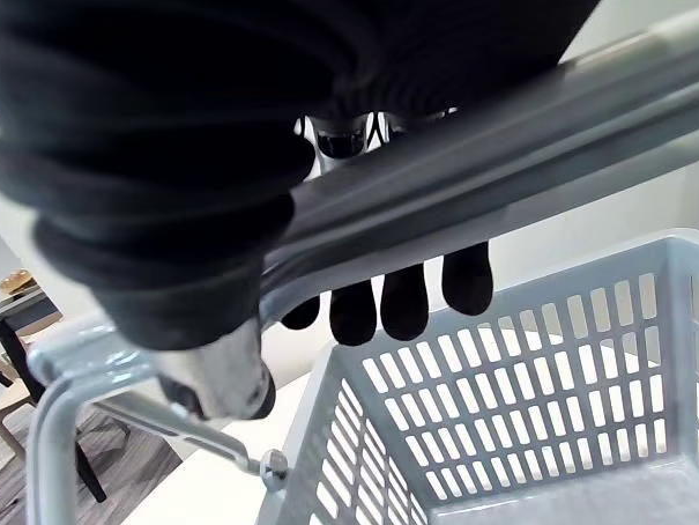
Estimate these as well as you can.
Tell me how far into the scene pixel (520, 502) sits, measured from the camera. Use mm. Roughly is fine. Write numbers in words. Two hundred eighty-three millimetres
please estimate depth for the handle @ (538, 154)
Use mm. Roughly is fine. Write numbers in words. Seventy-six millimetres
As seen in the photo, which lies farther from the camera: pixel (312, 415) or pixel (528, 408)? Pixel (528, 408)
